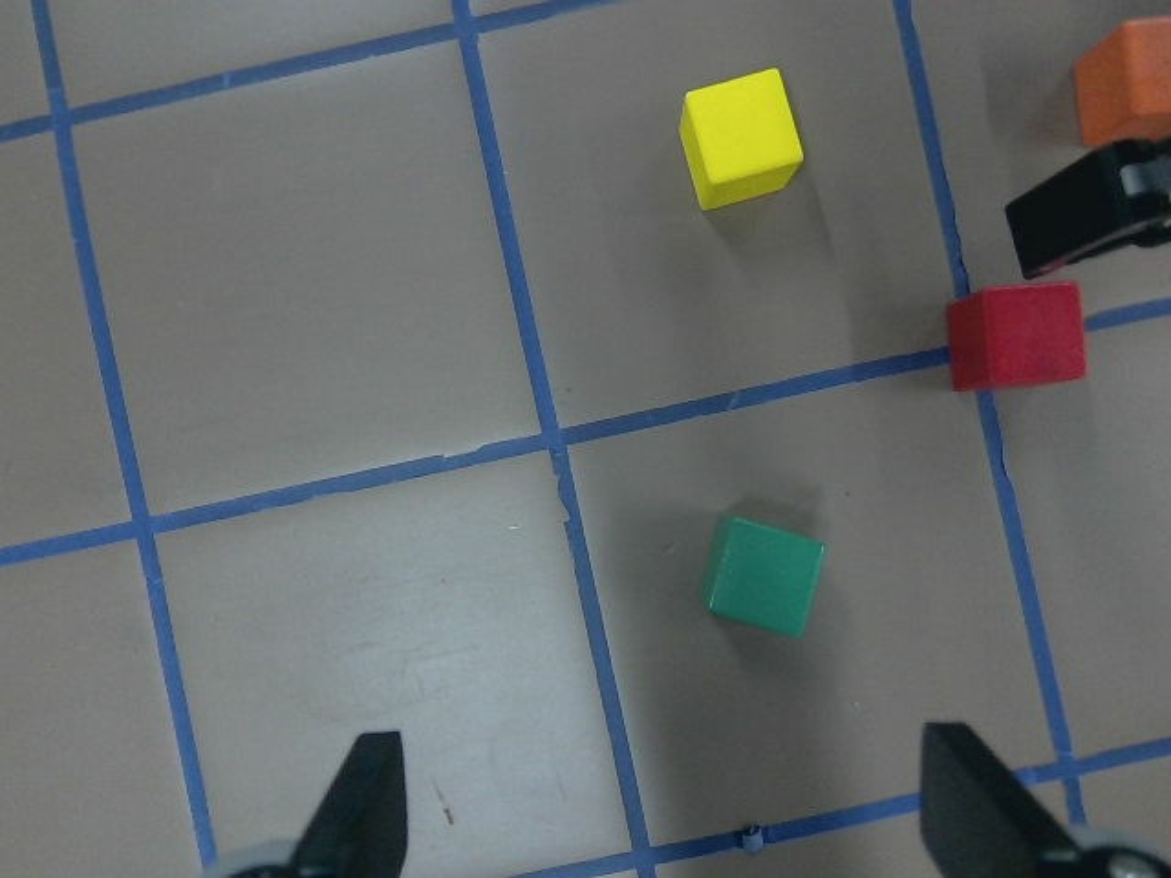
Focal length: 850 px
Operator: Tapping the orange block located at [1124, 74] on its left edge sends it which way, toward the centre or away from the centre of the image? Format: JSON
Robot: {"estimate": "away from the centre"}
Operator: To stop the yellow block located at [738, 128] from being pushed sideways into the red block located at [1014, 337], which side of the yellow block located at [738, 128] should a stopper go on, right or left, as the camera sees it? Format: JSON
Robot: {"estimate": "right"}
Operator: If you nudge a selection box from the green block located at [762, 567] to the red block located at [1014, 337] on this image using arrow keys, do you press right or left? Format: JSON
Robot: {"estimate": "right"}
Operator: Spin the picture half a turn in its own plane. Which side of the orange block located at [1124, 74] is the green block located at [762, 567] on then, left or right? Format: JSON
Robot: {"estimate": "right"}
